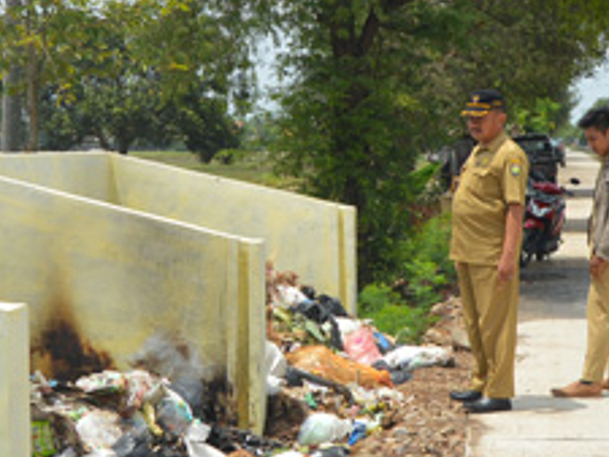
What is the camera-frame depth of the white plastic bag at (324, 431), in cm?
900.0
